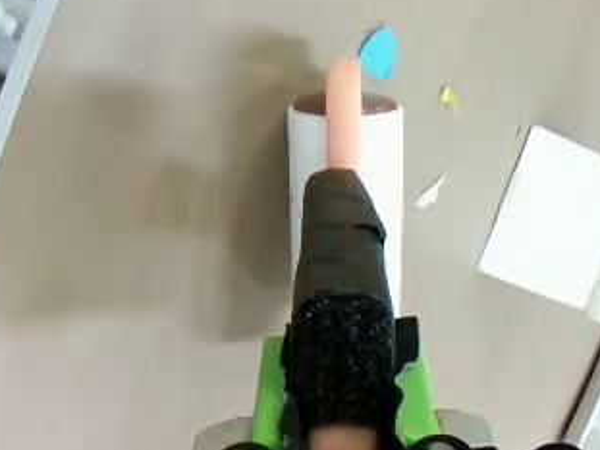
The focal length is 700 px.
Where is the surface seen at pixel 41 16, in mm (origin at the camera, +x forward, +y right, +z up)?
(196, -79, 62)

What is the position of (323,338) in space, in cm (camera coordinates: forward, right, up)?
(12.8, 0.4, -2.1)

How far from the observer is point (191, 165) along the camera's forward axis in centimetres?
25.4

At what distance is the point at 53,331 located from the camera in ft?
0.771

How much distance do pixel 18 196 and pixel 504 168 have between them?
1.042 ft

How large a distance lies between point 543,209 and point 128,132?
31.4 centimetres

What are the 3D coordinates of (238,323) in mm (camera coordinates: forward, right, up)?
(303, -27, -43)

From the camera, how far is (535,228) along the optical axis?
45.3 centimetres

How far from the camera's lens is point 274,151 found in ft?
0.926

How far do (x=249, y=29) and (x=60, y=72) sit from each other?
0.077 m

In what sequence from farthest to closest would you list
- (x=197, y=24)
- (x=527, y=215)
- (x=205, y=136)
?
(x=527, y=215) > (x=205, y=136) > (x=197, y=24)

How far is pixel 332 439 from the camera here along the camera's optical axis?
0.399 ft

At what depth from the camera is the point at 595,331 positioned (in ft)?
2.448

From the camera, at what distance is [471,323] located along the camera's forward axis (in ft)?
1.576

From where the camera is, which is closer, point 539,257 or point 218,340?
point 218,340

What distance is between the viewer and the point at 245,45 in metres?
0.252

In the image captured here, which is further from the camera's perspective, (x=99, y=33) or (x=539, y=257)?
(x=539, y=257)

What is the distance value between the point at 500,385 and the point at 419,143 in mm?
303

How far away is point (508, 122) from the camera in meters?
0.421

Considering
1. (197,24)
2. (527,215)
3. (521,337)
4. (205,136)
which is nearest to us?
(197,24)

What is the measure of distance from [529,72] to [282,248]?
0.715 feet
